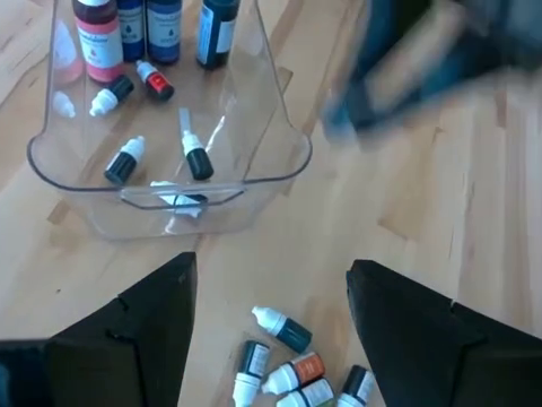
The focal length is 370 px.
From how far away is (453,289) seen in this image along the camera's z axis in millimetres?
363

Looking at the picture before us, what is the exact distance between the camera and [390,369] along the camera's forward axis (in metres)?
0.085

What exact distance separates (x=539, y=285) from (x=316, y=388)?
26.9 cm

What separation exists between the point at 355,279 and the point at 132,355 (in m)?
0.068

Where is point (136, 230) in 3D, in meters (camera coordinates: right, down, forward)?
(-0.114, 0.022, 0.300)

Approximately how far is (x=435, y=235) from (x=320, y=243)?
5.02 inches

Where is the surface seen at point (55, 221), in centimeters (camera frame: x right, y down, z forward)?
(-18.1, 1.5, 29.4)

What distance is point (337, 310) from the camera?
0.323 m

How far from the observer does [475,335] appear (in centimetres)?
6.6

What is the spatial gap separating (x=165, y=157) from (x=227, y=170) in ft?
0.201

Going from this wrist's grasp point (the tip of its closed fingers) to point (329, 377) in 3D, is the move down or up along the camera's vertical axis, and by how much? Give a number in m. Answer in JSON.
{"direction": "down", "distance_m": 0.120}

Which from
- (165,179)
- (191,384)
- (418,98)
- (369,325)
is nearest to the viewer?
(369,325)

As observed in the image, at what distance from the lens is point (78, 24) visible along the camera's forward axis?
0.292 meters

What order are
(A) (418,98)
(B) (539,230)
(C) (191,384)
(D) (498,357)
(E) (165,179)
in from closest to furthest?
(D) (498,357) < (A) (418,98) < (C) (191,384) < (E) (165,179) < (B) (539,230)

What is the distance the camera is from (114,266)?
11.43 inches

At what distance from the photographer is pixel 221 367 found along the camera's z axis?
27.8 cm

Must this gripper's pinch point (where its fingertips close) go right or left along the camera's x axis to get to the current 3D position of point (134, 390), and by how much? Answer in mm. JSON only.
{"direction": "left", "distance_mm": 23}

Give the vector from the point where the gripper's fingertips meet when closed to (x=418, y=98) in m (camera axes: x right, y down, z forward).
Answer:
(0.071, -0.072, 0.077)

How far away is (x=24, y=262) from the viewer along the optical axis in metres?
0.273

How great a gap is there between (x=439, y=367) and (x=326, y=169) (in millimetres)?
328

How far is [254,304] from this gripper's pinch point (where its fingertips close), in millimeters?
208

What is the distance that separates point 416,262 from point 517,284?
0.368ft

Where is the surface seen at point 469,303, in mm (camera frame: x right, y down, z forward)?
(188, 95, 360)

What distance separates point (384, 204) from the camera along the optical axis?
1.275 feet

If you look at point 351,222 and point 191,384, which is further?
point 351,222

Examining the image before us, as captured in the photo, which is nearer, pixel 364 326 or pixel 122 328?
pixel 122 328

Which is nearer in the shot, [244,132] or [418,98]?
[418,98]
